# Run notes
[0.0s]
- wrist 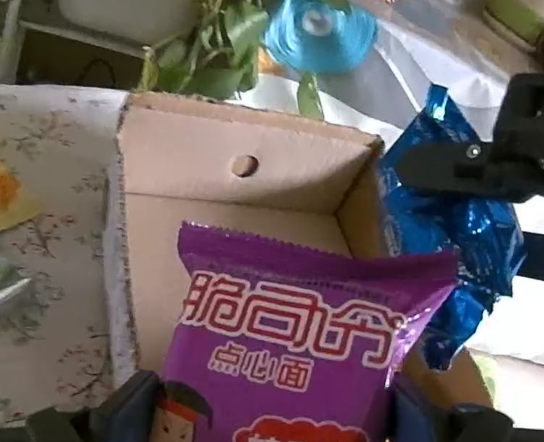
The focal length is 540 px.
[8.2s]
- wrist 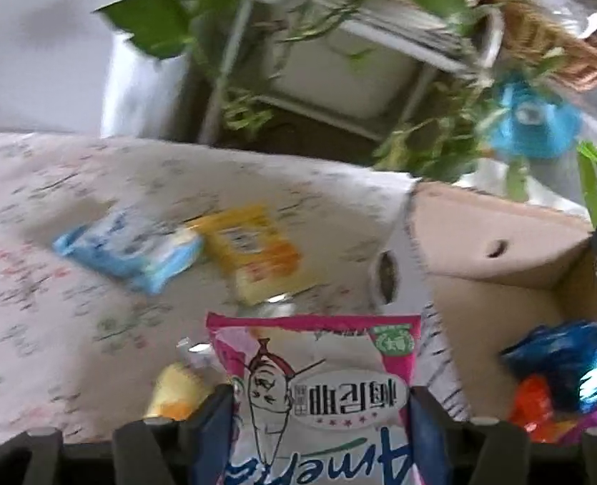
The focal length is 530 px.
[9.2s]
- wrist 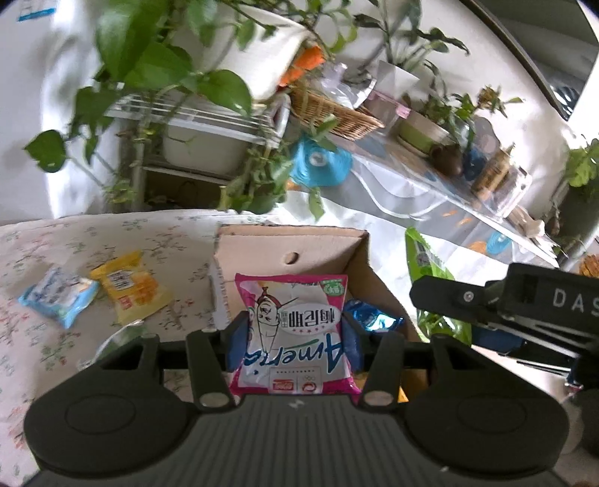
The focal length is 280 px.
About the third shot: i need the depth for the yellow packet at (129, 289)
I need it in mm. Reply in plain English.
It's about 252 millimeters away.
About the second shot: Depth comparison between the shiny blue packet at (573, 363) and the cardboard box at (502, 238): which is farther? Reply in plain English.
The cardboard box is farther.
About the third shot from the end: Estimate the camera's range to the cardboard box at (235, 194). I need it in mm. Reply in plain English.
392 millimeters, roughly.
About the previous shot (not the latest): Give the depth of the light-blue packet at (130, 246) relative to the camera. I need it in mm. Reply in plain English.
It's 329 millimeters away.
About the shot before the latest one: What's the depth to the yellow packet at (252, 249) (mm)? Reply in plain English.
About 369 millimeters from the camera.
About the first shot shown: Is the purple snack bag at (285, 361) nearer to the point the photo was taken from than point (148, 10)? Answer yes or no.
Yes.
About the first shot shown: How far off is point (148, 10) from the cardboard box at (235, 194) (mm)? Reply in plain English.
The distance is about 362 millimeters.
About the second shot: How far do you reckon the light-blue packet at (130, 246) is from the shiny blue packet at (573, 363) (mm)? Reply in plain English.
roughly 305 millimeters
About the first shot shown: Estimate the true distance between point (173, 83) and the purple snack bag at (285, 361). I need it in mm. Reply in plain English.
Around 350 millimeters, point to point.
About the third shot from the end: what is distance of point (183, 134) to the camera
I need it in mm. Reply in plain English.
About 341 millimeters.
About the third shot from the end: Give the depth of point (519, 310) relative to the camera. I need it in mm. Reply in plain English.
763 millimeters.
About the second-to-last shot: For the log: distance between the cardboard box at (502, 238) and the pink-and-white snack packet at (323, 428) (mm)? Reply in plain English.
About 314 millimeters, straight-line.
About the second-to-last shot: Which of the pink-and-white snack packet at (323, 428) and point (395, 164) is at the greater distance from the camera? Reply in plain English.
Point (395, 164), I'd say.
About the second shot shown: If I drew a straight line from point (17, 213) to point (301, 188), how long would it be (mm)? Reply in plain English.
Roughly 245 millimeters in a straight line.
